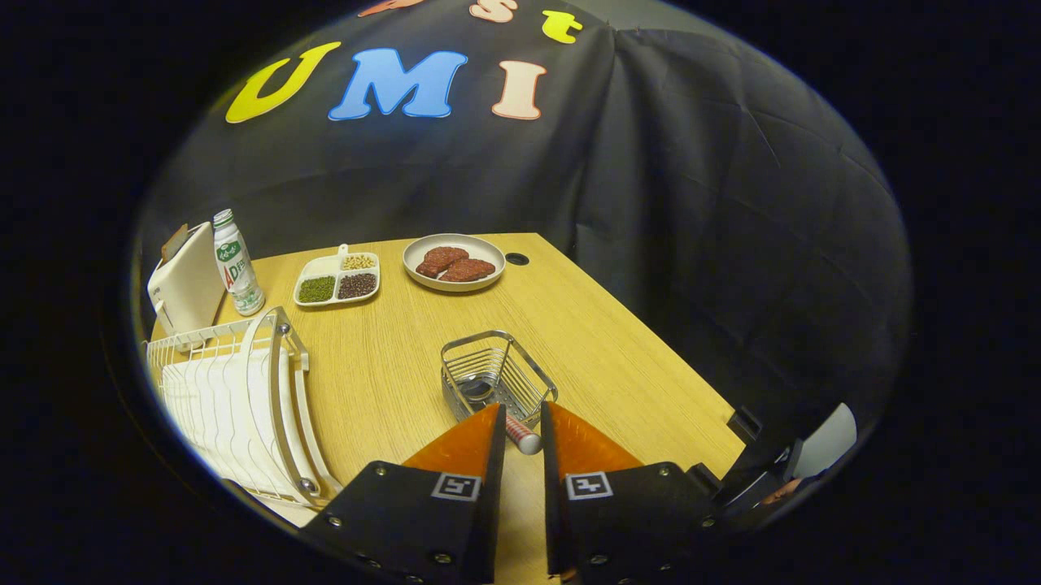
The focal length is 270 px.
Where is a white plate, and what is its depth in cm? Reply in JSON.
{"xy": [482, 250], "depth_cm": 56.8}
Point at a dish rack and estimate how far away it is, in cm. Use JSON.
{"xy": [468, 383], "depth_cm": 25.7}
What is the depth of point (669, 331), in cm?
81.2
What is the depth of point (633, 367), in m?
0.364
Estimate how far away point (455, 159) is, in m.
0.636
